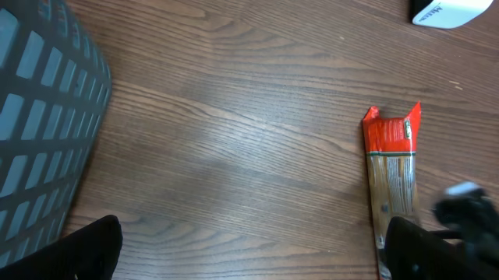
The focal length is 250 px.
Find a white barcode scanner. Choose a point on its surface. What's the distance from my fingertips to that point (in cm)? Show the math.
Where the fingertips would meet: pixel (248, 230), depth ≈ 9.5 cm
White barcode scanner: pixel (440, 14), depth ≈ 36.8 cm
Ahead = object depth - fingertip depth = 36.8 - 9.5 = 27.3 cm
Right of the fingertips ≈ 28.0 cm
Down from the fingertips ≈ -22.0 cm
Distance = sqrt(ahead^2 + right^2 + down^2) = sqrt(27.3^2 + 28.0^2 + (-22.0)^2) = 44.9 cm
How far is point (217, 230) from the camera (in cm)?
34.1
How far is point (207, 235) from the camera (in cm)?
33.9
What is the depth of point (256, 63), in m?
0.351
